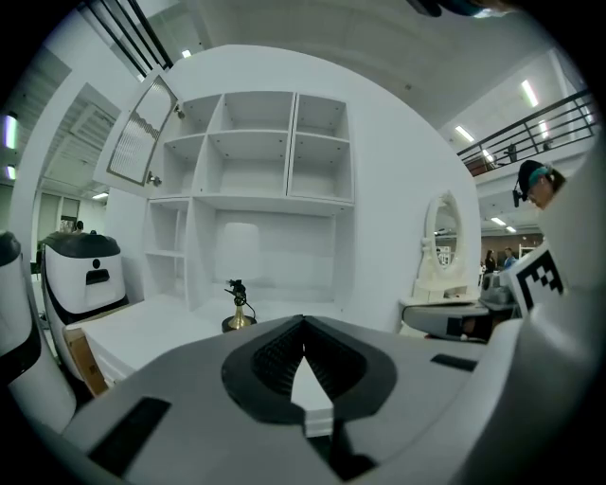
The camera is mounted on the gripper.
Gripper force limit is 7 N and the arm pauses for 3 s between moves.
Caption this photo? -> A fisheye view from a gripper facing an empty white shelving unit in a large indoor space.
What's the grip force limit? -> The gripper force limit is 7 N.
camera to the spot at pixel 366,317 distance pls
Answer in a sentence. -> The spot at pixel 366,317 sits about 0.825 m away.
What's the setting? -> A large, bright indoor hall
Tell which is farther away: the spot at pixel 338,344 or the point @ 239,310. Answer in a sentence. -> It's the point @ 239,310.
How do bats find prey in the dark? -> Many bats use echolocation, listening for the echoes of their own calls.
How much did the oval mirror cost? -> Can't tell from a photo
